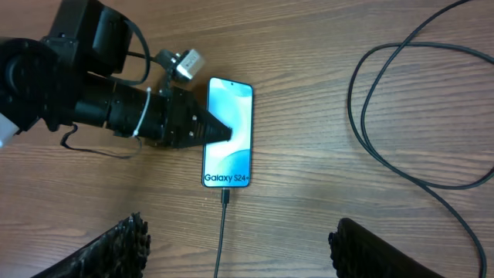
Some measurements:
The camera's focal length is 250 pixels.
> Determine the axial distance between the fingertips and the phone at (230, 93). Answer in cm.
31.6
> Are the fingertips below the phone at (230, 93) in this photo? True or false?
true
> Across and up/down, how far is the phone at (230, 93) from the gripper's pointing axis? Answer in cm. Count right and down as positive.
(-2.5, 2.9)
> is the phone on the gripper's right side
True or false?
false
